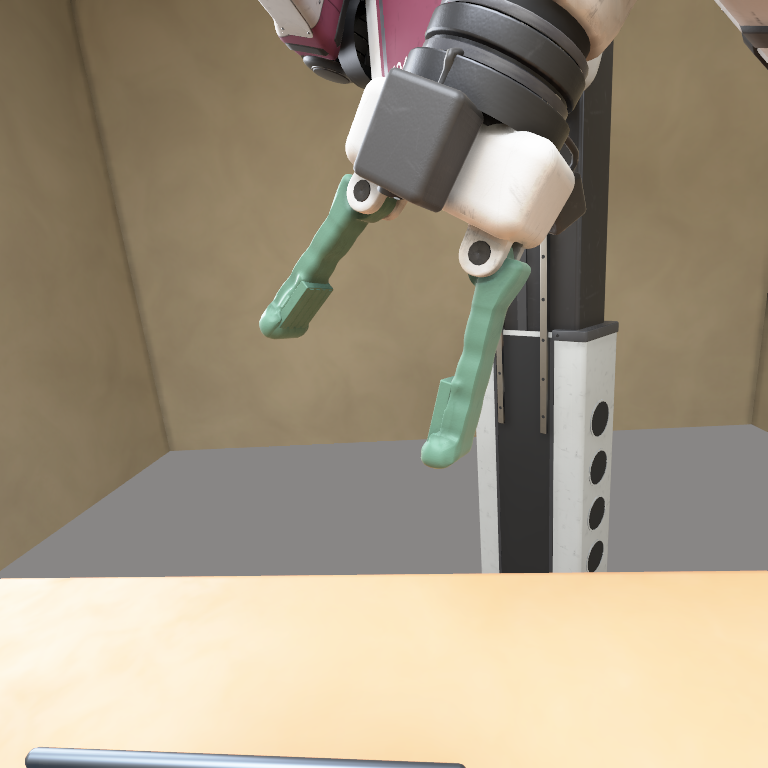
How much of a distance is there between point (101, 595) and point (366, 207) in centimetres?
31.2

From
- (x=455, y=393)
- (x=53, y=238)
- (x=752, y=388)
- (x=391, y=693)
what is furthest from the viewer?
(x=752, y=388)

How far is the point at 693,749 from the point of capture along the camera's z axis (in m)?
0.179

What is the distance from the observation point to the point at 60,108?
83.24 inches

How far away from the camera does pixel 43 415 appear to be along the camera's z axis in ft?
6.307

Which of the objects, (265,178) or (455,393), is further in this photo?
(265,178)

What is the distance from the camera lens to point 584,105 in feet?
1.821

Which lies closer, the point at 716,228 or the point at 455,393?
the point at 455,393

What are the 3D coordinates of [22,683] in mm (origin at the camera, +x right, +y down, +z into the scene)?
(-196, 163, 240)

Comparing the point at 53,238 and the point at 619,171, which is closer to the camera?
the point at 53,238

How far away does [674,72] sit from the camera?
2.044 metres

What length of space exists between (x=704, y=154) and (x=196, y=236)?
2.614 metres

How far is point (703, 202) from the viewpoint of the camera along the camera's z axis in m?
2.166

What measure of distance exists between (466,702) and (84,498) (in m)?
2.444

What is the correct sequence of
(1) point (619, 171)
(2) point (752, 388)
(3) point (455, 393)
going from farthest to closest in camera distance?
(2) point (752, 388)
(1) point (619, 171)
(3) point (455, 393)

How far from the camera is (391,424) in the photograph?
103.02 inches

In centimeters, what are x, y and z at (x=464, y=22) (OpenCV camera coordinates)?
(2.7, -11.9, 14.5)

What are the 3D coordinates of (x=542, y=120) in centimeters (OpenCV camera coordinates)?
(5.5, -9.1, 15.2)

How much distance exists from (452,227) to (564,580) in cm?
225.0

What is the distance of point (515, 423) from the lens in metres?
0.735

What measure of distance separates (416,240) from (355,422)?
3.575ft

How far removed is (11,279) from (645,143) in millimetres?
2902

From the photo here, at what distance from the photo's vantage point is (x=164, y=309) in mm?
2574
